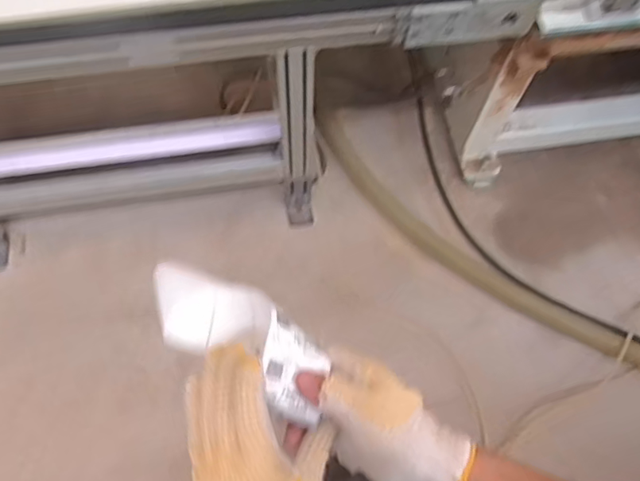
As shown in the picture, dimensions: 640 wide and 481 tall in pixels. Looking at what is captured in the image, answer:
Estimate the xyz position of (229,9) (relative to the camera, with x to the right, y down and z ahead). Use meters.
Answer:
(-0.177, -0.450, 1.029)

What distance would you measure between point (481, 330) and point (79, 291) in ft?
3.934

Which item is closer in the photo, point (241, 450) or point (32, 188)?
point (241, 450)

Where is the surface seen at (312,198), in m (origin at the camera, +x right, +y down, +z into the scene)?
(-0.025, -0.130, 1.638)

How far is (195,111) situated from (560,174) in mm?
1229

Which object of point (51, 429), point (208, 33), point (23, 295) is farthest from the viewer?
point (23, 295)

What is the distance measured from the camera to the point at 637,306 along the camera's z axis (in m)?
1.544

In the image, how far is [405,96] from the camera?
5.940 ft

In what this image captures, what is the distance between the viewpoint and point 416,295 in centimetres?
157.6

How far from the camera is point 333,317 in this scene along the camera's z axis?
1.594 metres

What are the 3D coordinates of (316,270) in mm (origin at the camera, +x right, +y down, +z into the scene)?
(-10, 92, 1619)

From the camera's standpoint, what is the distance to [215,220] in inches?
63.64

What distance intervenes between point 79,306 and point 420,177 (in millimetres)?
1140

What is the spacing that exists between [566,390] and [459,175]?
71.6 centimetres

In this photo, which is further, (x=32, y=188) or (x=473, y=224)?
(x=473, y=224)

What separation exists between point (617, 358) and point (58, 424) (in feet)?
5.048

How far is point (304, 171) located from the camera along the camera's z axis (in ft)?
4.987

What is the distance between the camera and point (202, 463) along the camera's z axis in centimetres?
40.5

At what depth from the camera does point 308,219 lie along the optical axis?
64.49 inches

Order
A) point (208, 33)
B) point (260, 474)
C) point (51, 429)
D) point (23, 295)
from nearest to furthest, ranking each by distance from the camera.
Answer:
point (260, 474), point (208, 33), point (51, 429), point (23, 295)

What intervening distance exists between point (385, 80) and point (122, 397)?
4.213 feet

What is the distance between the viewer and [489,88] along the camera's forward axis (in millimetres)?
1424

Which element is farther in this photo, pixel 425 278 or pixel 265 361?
pixel 425 278
